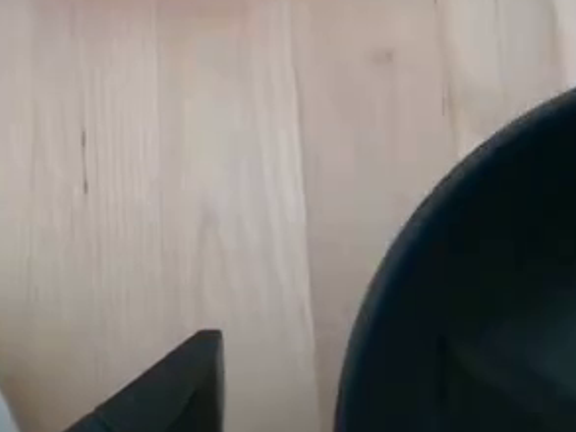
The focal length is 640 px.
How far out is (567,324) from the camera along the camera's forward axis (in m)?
0.154

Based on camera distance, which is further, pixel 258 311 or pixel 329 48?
pixel 329 48

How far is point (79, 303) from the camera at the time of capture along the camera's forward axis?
0.662 feet

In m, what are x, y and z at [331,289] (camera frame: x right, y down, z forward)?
(0.013, 0.022, 0.193)

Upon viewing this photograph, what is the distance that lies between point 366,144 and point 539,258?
7.4cm

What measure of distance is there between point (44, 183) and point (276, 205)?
0.263 feet

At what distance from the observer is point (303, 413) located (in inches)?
7.24

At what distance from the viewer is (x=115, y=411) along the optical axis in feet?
0.247

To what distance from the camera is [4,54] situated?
0.231 meters

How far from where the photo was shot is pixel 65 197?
0.213 metres

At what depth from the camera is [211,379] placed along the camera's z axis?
0.093 meters

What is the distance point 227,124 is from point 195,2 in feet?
0.155

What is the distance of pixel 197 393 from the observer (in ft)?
0.277

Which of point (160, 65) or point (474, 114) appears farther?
point (160, 65)

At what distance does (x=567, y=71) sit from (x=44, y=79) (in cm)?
17.2

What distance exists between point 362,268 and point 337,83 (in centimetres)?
6.1

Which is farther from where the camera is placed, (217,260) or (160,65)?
(160,65)

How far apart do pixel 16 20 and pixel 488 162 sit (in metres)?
0.188

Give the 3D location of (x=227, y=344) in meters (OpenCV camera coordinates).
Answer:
(-0.019, 0.039, 0.193)

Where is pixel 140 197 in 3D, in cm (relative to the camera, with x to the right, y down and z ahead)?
(-4.8, -0.6, 20.9)

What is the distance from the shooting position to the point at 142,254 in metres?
0.204
